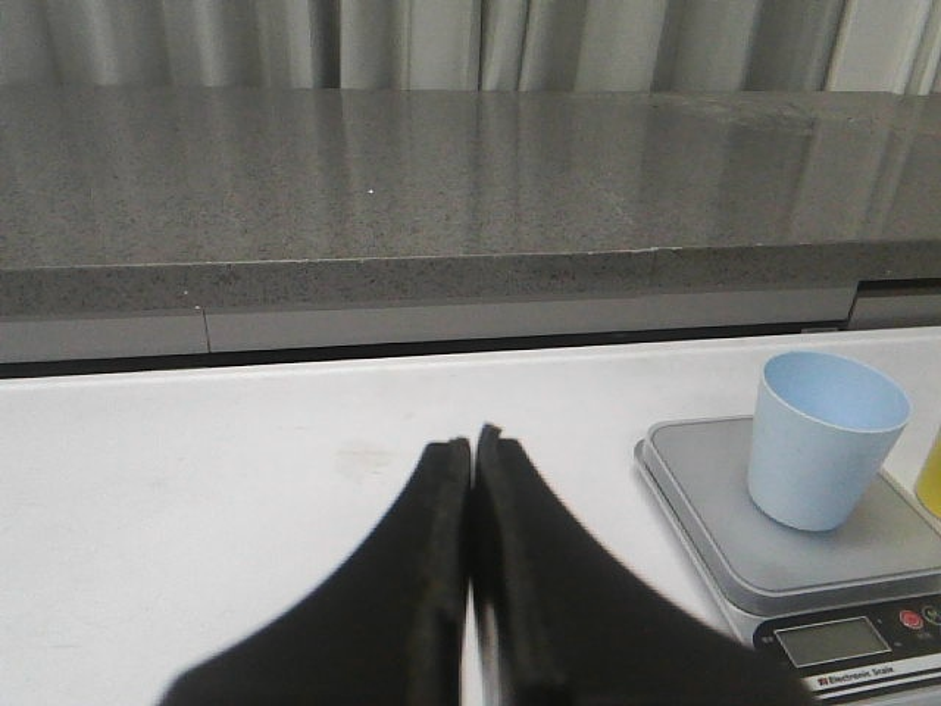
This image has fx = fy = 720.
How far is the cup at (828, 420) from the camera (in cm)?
40.7
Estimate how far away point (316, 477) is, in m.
0.492
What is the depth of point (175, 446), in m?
0.512
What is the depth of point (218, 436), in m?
0.525
